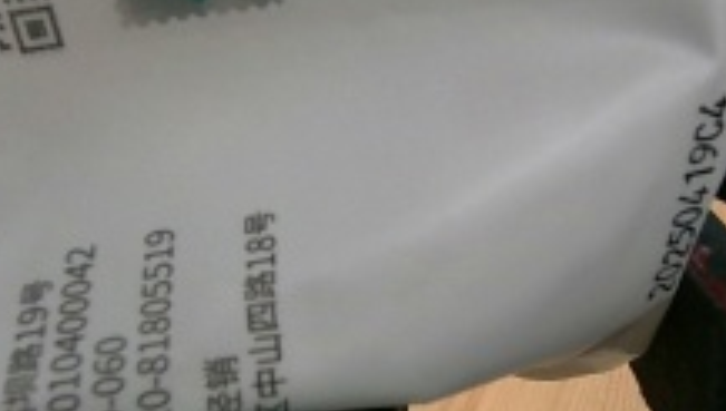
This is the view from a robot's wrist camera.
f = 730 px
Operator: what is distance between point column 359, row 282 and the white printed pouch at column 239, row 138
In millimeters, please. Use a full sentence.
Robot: A string stretched from point column 359, row 282 to the white printed pouch at column 239, row 138 would measure 17 mm.
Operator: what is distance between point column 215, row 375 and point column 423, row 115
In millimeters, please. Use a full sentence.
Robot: A string stretched from point column 215, row 375 to point column 423, row 115 would measure 28 mm.
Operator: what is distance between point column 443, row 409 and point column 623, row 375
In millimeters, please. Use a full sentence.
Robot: A string stretched from point column 443, row 409 to point column 623, row 375 would measure 72 mm.
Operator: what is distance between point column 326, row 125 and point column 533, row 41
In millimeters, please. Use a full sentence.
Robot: A string stretched from point column 326, row 125 to point column 533, row 41 would measure 19 mm.
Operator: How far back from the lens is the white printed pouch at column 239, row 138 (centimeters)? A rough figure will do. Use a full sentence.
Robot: The distance from the camera to the white printed pouch at column 239, row 138 is 7 cm.
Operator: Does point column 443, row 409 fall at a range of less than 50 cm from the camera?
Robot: Yes
